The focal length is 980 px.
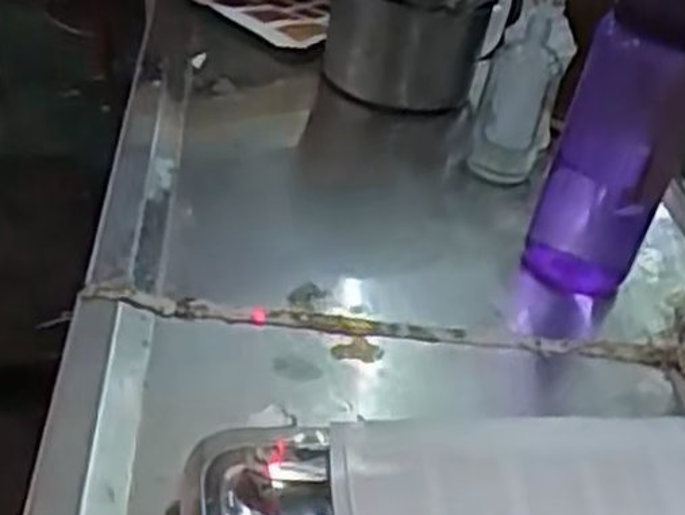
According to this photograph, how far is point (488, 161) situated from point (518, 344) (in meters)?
0.198

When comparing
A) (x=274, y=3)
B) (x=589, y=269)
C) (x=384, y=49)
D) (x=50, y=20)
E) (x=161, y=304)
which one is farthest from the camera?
(x=50, y=20)

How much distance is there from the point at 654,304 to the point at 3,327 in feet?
4.203

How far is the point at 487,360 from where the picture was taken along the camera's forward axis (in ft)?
1.826

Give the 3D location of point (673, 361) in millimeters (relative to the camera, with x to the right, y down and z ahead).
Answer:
(195, 61, 586)

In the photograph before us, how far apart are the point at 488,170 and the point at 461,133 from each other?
0.079 meters

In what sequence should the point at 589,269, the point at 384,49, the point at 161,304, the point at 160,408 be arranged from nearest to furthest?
the point at 160,408
the point at 161,304
the point at 589,269
the point at 384,49

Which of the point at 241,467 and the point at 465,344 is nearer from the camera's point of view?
the point at 241,467

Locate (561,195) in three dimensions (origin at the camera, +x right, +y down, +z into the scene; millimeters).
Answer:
(136, -38, 618)

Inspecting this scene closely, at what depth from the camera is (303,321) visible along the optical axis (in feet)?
1.812

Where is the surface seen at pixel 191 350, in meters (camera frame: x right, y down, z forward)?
(-0.080, 0.049, 0.512)

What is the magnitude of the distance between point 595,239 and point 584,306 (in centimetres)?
4.2

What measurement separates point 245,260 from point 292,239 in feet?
0.169

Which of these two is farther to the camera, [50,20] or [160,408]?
[50,20]

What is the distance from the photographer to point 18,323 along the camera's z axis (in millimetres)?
1628

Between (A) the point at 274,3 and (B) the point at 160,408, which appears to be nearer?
(B) the point at 160,408

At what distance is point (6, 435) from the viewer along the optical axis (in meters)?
1.139

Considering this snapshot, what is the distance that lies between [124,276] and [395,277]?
0.391 metres

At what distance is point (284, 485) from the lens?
0.443 meters

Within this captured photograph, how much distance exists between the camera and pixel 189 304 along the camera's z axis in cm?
53.8

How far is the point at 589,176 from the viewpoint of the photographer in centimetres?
60.3

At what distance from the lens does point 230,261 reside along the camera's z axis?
93.0cm

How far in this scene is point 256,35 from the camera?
85.1 cm
